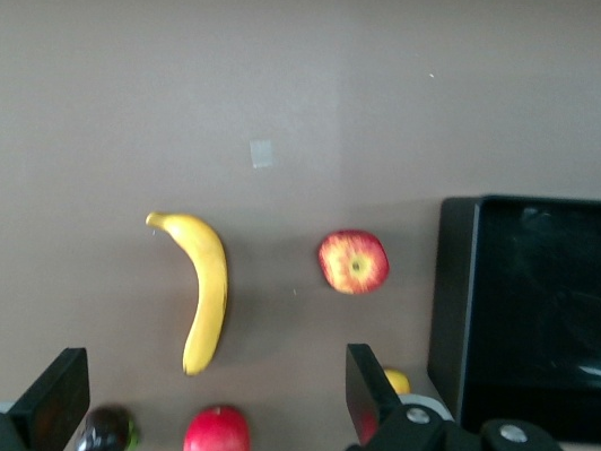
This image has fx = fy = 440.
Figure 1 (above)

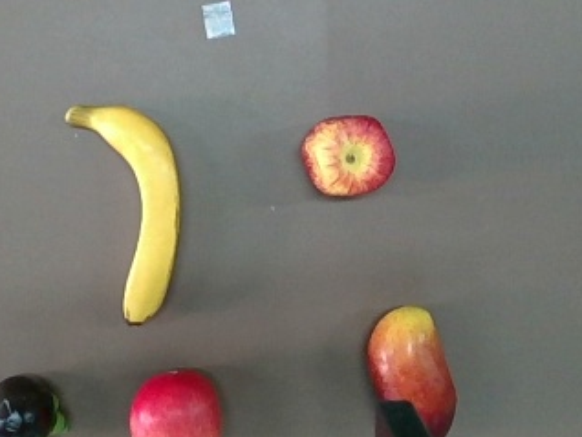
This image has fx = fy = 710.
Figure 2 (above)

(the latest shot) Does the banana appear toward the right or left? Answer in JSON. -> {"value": "left"}
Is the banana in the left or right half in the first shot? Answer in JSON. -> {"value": "left"}
